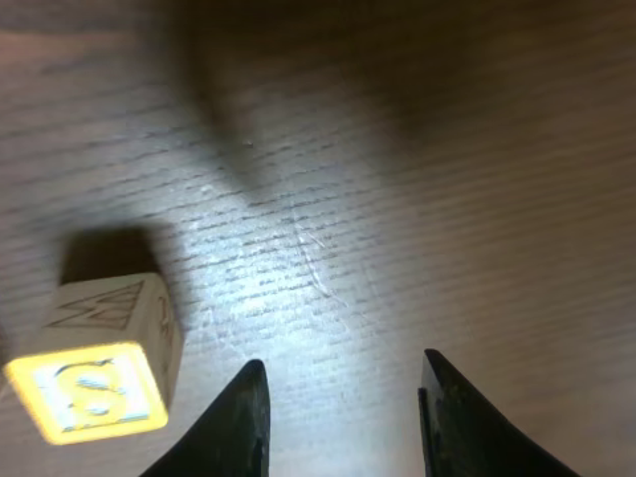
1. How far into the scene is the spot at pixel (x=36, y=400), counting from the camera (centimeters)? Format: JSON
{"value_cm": 10.4}
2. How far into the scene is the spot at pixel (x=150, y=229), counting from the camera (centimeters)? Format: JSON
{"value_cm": 12.2}
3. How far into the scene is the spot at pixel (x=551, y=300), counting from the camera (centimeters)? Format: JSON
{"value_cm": 15.3}
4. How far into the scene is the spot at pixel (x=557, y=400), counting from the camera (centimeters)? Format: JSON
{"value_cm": 18.1}
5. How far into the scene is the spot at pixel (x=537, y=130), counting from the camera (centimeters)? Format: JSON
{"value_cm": 12.1}
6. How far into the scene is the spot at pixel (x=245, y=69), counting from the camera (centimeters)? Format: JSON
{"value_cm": 10.5}
